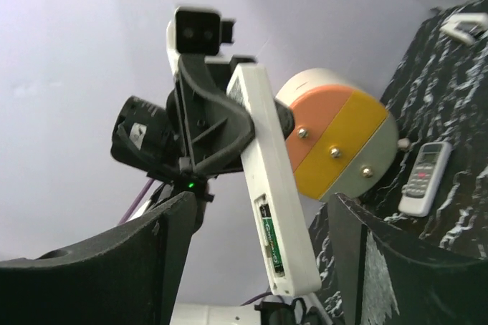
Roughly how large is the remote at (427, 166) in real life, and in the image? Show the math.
Physical span ≈ 13.7 cm
Edges: (410, 215), (437, 141)
Span in the image = √((437 - 410)² + (215 - 141)²) = 79 px
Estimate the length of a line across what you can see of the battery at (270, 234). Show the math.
Physical span ≈ 4.3 cm
Edges: (263, 204), (280, 274)
Span in the image = √((280 - 263)² + (274 - 204)²) = 72 px
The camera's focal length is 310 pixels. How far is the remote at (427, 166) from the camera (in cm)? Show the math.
Distance = focal length · physical span / span in the image = 310 · 13.7 / 79 = 53.8 cm
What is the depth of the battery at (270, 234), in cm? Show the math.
Distance = focal length · physical span / span in the image = 310 · 4.3 / 72 = 18.5 cm
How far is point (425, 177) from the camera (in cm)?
51.5
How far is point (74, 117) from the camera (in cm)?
66.5
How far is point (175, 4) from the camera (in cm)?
67.1
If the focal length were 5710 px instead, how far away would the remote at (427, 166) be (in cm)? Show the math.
Distance = focal length · physical span / span in the image = 5710 · 13.7 / 79 = 990.2 cm
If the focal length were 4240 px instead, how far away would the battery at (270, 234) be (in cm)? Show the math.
Distance = focal length · physical span / span in the image = 4240 · 4.3 / 72 = 253.2 cm
